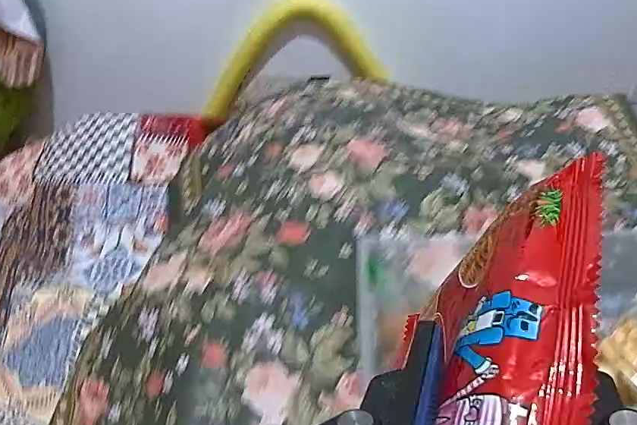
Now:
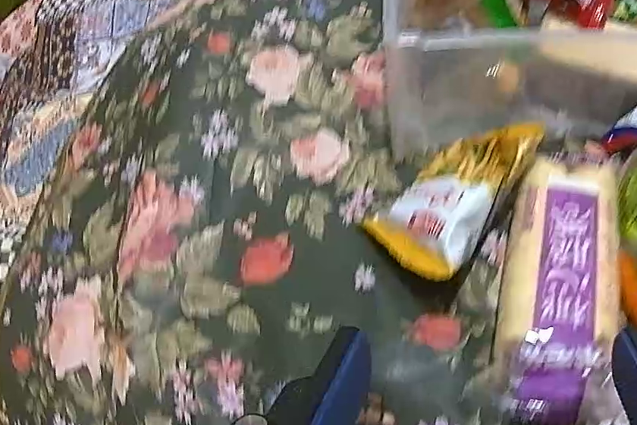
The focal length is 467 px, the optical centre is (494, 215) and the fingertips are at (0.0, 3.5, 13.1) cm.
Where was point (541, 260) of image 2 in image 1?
out of view
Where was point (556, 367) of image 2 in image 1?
out of view
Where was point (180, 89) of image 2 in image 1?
[184, 404]
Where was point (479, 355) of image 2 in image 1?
out of view
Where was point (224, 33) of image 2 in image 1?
[218, 341]
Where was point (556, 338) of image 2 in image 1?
out of view
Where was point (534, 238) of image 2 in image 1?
out of view
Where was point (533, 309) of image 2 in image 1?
out of view
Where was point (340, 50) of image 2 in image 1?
[325, 368]
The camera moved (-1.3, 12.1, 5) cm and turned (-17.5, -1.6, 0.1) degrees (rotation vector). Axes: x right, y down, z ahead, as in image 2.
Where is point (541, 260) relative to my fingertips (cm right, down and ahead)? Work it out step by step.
Match in image 1: out of view, so can't triangulate
Depth by eye ≈ 17.2 cm
Right of the camera = (x − centre x) × depth ÷ focal length = (541 − 494) × 17.2 ÷ 467 = 1.7 cm
Down from the camera = (y − centre y) × depth ÷ focal length = (260 − 215) × 17.2 ÷ 467 = 1.7 cm
Offset = (right, down, depth) − fingertips = (1.7, 1.7, 17.2) − (0.0, 3.5, 13.1) = (1.7, -1.8, 4.1) cm
Between the fingers? no
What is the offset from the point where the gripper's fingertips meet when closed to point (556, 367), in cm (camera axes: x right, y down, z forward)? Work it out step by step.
Match in image 1: out of view, so can't triangulate
Depth by eye ≈ 15.0 cm
Right of the camera ≈ 2.1 cm
Down from the camera ≈ 5.1 cm
Offset = (right, down, depth) − fingertips = (2.1, 5.1, 15.0) − (0.0, 3.5, 13.1) = (2.1, 1.6, 1.9) cm
Between the fingers? no
